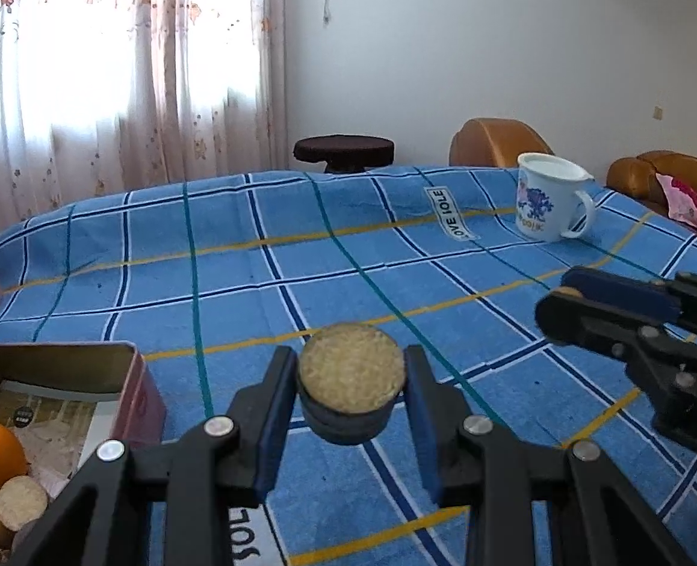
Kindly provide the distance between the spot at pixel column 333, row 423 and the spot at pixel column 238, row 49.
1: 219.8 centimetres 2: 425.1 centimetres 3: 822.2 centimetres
1
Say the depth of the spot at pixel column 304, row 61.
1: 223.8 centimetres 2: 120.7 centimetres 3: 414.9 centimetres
1
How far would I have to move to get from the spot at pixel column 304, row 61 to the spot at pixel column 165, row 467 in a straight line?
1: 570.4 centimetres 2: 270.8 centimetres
2
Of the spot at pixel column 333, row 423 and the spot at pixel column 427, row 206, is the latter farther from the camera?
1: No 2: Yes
2
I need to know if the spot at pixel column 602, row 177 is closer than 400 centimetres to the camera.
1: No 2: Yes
2
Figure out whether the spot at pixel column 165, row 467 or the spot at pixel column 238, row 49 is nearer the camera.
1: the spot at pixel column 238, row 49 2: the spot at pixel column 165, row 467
2
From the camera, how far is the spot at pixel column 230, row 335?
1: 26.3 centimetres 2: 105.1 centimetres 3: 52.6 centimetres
1
